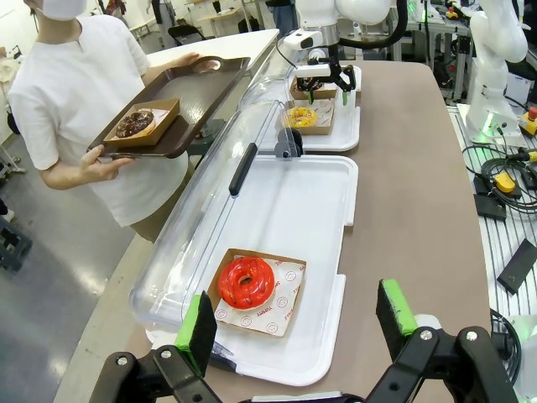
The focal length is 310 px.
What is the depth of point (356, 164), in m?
0.61
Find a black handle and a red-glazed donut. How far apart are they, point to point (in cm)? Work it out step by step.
Black handle: pixel (245, 164), depth: about 40.4 cm
Red-glazed donut: pixel (247, 279), depth: about 48.0 cm
Offset in the image plane: about 17.3 cm
Depth offset = 48.0 - 40.4 = 7.6 cm
Total distance = sqrt(offset in the image plane^2 + depth offset^2) = sqrt(17.3^2 + 7.6^2) = 18.9 cm
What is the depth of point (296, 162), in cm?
65.9
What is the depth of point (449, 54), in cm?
216.5
